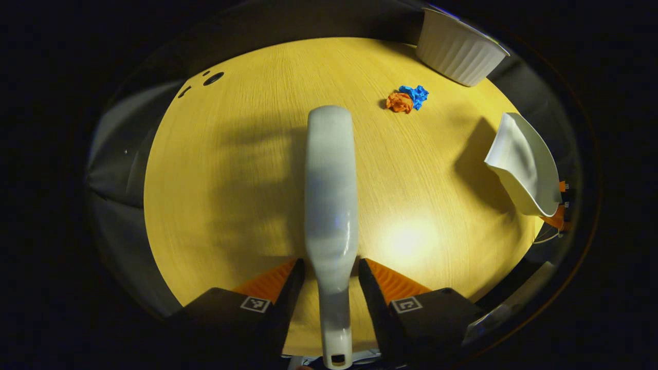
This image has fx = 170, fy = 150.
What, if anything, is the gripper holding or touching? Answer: The gripper appears to be holding a long, smooth, whitish object with a narrow end that has a small hole.
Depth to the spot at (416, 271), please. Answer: ~16.2 cm
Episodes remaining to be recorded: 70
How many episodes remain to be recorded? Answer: 70 episodes
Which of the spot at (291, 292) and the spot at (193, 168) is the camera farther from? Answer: the spot at (193, 168)
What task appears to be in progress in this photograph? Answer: A gripper appears to be handling a long, pale object above a wooden table.
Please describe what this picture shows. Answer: The picture shows a wide-angle view of a light wooden tabletop, with a long pale object between two gripper fingers, small crumpled orange and blue items, and two white containers on the right.
